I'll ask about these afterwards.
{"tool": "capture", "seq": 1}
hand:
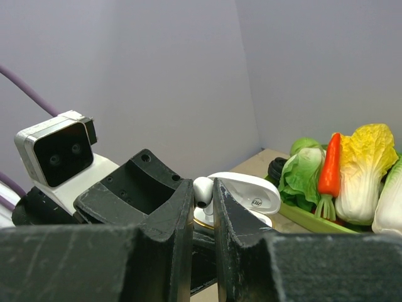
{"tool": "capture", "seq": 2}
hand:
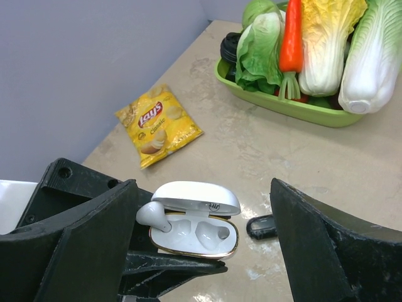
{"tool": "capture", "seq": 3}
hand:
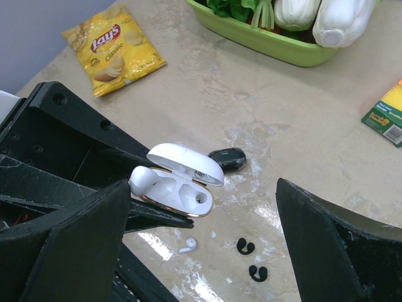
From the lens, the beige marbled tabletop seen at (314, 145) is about 419 mm away.
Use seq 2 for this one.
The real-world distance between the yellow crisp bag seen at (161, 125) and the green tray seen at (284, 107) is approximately 302 mm.
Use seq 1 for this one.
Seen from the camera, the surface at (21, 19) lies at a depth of 550 mm.
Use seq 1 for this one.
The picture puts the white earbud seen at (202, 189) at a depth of 146 mm.
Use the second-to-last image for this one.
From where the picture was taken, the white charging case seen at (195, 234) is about 145 mm away.
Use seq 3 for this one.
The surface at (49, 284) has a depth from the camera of 71 mm.
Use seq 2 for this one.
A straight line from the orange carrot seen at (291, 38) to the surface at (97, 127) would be 572 mm long.
